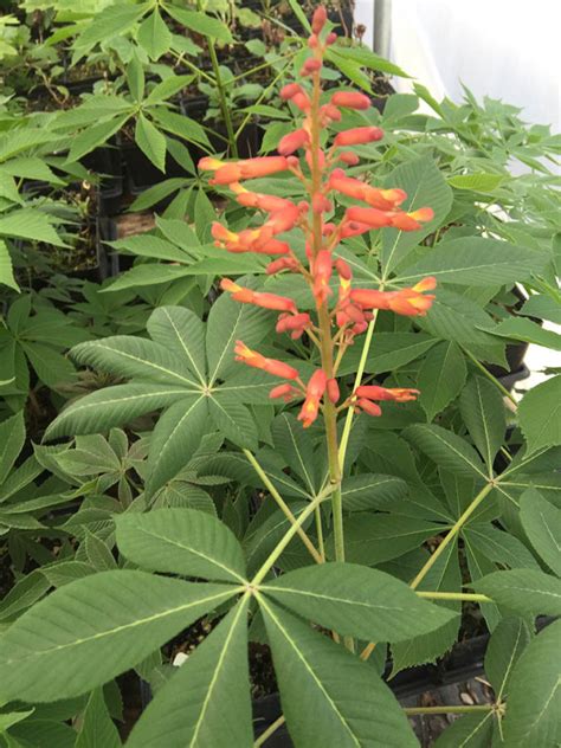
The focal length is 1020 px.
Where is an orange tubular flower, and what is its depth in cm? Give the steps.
Pixel: (243, 168)
Edge pixels: (200, 168), (288, 165)
Size in the image = sqrt((288 - 200)^2 + (168 - 165)^2) = 88 px
Physical size ≈ 3.3 cm
Depth = focal length * physical size / size in the image = 1020 * 3.3 / 88 = 38.2 cm
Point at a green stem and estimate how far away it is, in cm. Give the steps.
Pixel: (358, 385)
Edge pixels: (341, 468), (381, 285)
Size in the image = sqrt((381 - 341)^2 + (468 - 285)^2) = 187 px
Physical size ≈ 8.4 cm
Depth = focal length * physical size / size in the image = 1020 * 8.4 / 187 = 45.8 cm
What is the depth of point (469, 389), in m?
0.517
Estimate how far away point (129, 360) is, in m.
0.458
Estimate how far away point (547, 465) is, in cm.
48.4
